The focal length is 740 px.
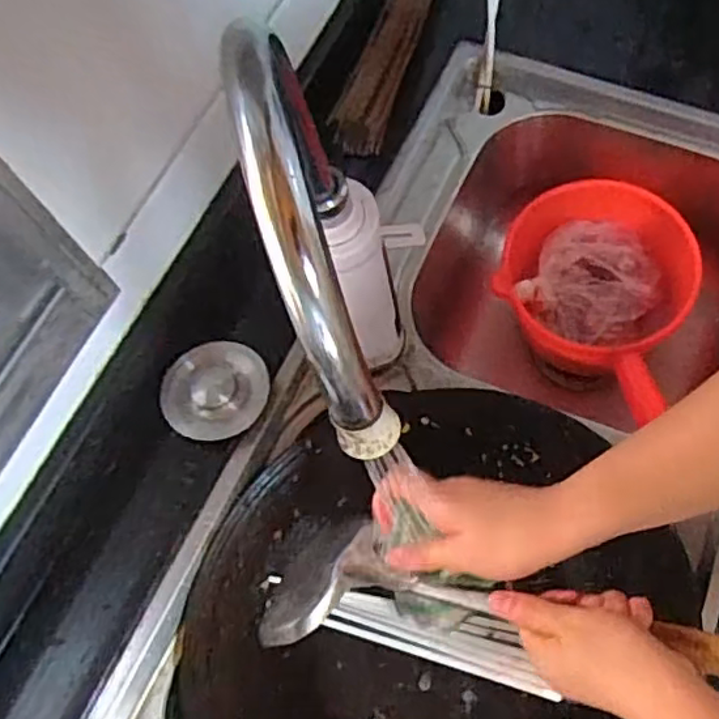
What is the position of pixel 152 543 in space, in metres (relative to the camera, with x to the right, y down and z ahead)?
(-0.153, 0.146, 0.605)

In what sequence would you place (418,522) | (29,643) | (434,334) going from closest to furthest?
(418,522) < (29,643) < (434,334)

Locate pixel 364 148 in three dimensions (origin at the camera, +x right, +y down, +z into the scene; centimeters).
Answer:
(1.3, -18.8, 70.8)

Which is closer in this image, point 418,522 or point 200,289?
point 418,522

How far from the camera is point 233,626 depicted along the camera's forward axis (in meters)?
0.59

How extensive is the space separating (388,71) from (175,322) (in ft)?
1.00

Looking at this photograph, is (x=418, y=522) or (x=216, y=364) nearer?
(x=418, y=522)

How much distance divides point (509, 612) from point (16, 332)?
14.64 inches

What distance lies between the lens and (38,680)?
560 millimetres

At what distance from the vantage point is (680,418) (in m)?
0.38

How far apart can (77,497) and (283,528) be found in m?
0.15

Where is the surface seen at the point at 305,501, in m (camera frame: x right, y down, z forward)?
(-0.039, 0.118, 0.616)

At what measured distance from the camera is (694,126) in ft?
2.25

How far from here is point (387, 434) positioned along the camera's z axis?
33.4 cm

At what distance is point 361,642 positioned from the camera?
58.9 cm

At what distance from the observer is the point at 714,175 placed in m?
0.69

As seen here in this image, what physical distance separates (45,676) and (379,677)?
237 mm

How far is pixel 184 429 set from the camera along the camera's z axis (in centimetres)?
61.4

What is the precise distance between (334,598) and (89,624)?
0.20 meters

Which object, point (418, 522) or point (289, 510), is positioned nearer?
point (418, 522)

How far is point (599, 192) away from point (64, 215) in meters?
0.49

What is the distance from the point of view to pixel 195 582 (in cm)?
59.1

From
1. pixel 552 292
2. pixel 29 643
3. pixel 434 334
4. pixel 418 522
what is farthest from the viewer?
pixel 434 334
